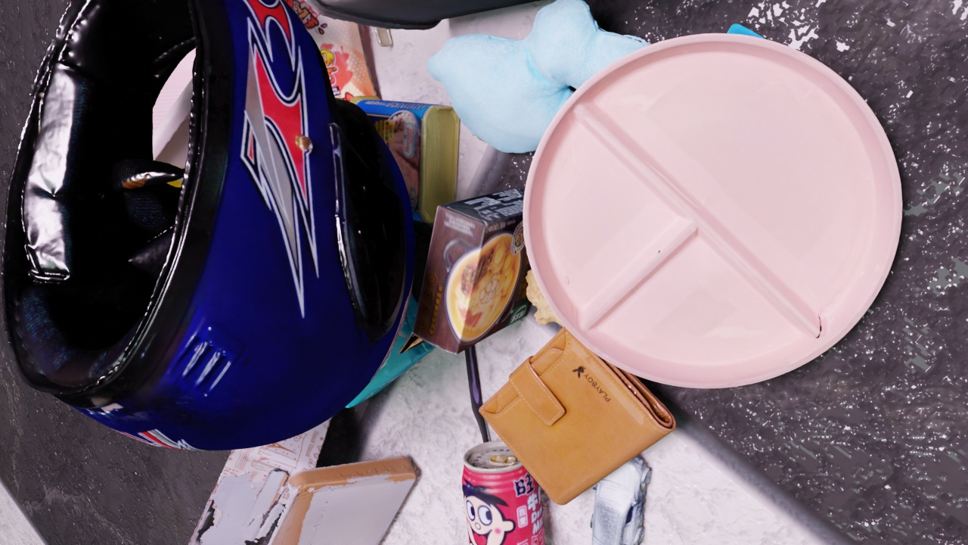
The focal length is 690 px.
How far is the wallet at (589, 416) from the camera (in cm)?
53.4
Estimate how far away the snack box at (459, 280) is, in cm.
53.7
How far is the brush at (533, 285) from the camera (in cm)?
49.5
